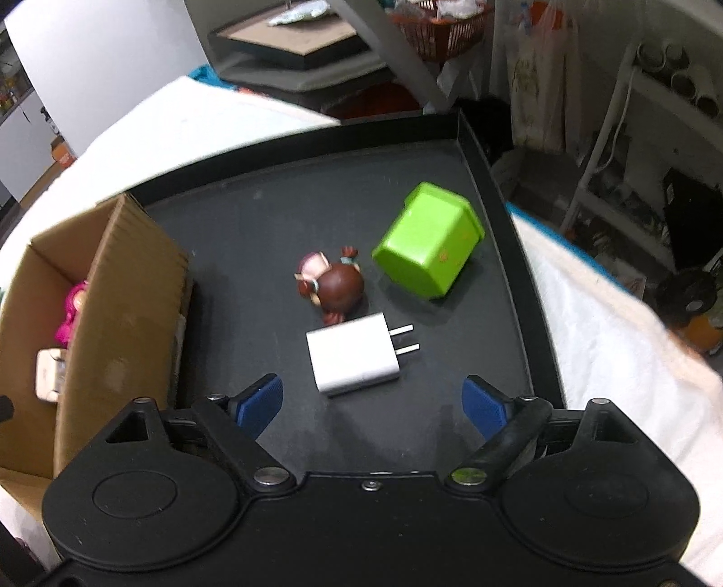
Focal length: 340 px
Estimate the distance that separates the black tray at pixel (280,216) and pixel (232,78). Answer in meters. about 0.500 m
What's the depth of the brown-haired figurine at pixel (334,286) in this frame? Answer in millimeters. about 187 mm
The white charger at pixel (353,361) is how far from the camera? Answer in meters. about 0.171 m
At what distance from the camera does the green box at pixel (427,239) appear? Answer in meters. about 0.171 m
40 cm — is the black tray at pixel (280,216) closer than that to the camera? yes
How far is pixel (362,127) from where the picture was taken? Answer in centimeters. about 25.2 cm
